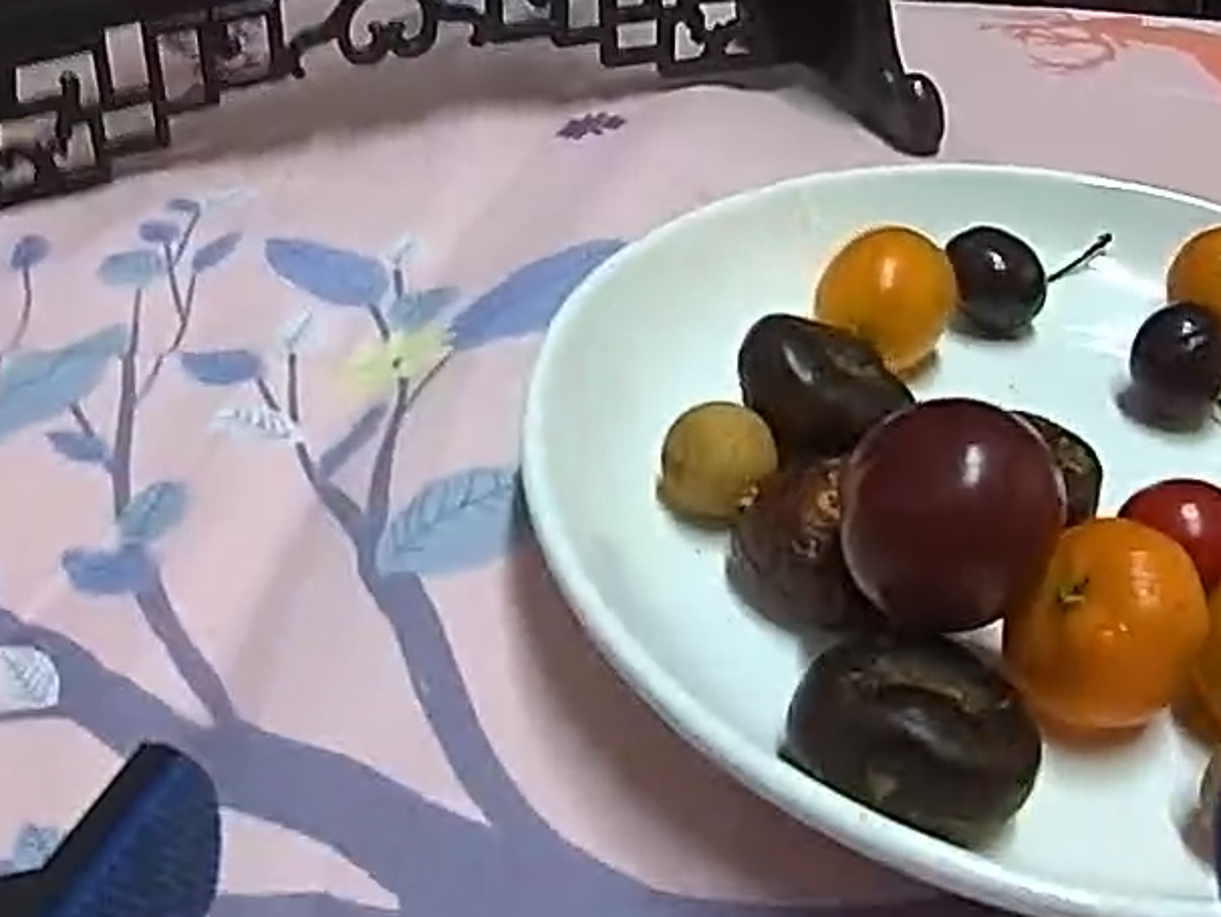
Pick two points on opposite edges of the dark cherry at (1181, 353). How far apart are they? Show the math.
Actual size ≈ 3.1 cm
Edges: (1181, 303), (1181, 426)
Size in pixels = 426 - 303 = 123 px
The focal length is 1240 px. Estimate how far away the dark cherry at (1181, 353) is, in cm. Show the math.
Distance = focal length × actual size / size in pixels = 1240 × 3.1 / 123 = 31.3 cm
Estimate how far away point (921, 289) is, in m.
0.302
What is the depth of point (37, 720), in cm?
21.9
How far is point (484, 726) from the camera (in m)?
0.223
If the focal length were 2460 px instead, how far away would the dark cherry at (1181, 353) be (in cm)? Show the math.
Distance = focal length × actual size / size in pixels = 2460 × 3.1 / 123 = 62.0 cm
